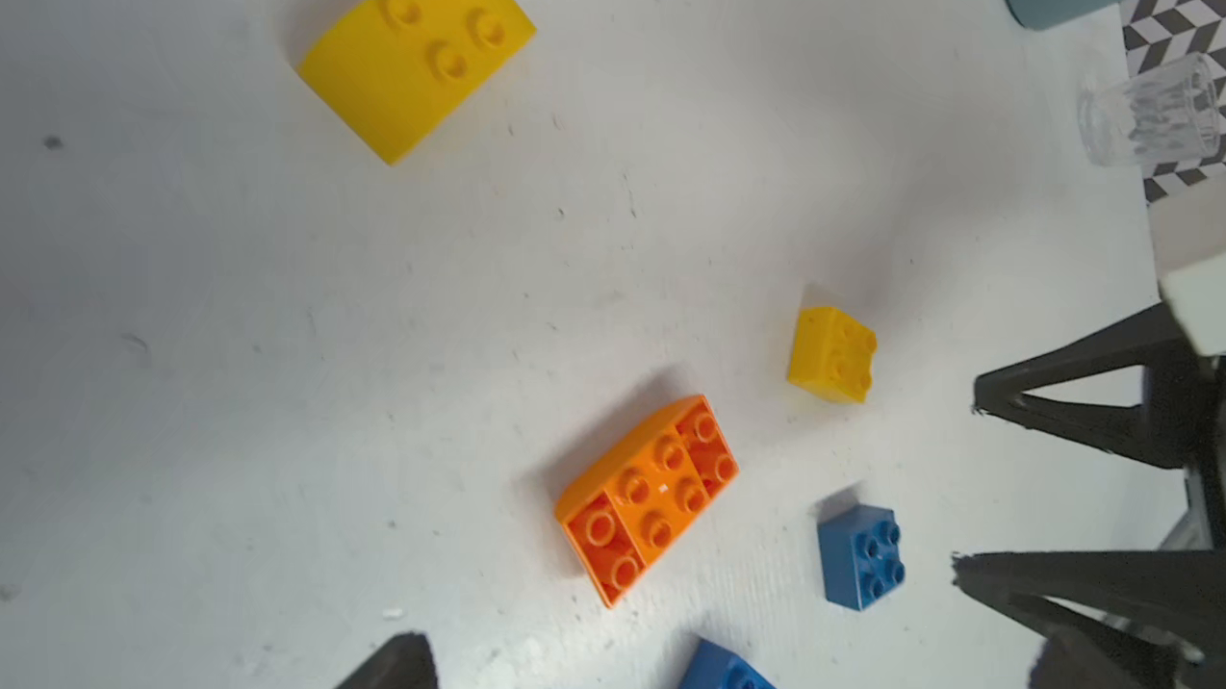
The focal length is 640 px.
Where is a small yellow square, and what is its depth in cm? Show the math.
Pixel: (833, 347)
Endpoints: (794, 347), (871, 361)
Size in pixels = √((871 - 794)² + (361 - 347)²) = 78 px
Actual size ≈ 3.5 cm
Depth = focal length · actual size / size in pixels = 640 · 3.5 / 78 = 28.7 cm
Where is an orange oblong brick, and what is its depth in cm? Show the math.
Pixel: (628, 508)
Endpoints: (580, 557), (716, 421)
Size in pixels = √((716 - 580)² + (557 - 421)²) = 192 px
Actual size ≈ 6.3 cm
Depth = focal length · actual size / size in pixels = 640 · 6.3 / 192 = 21.0 cm
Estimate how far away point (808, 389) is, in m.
0.288
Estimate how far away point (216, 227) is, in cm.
16.1
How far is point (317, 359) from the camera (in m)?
0.172
